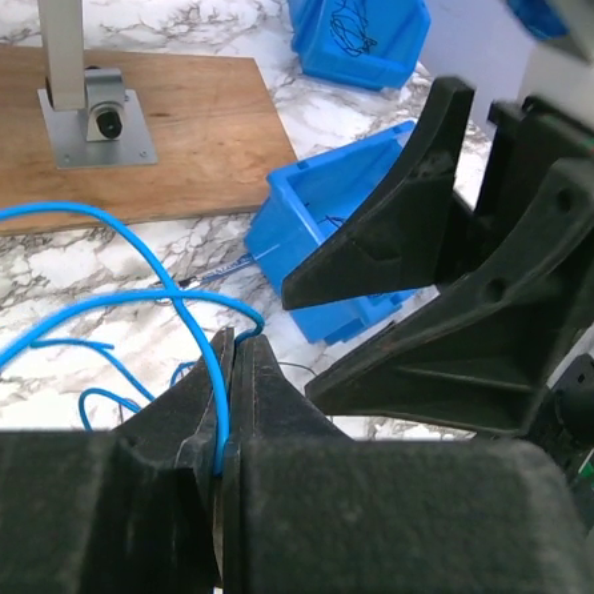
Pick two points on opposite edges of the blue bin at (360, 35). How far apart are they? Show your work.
True span ≈ 17.4 cm
Opposite edges: (294, 32), (424, 41)
Span in pixels = sqrt((424 - 294)^2 + (41 - 32)^2) = 130 px
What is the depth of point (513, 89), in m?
0.768
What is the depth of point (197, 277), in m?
0.505
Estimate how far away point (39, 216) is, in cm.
46.2
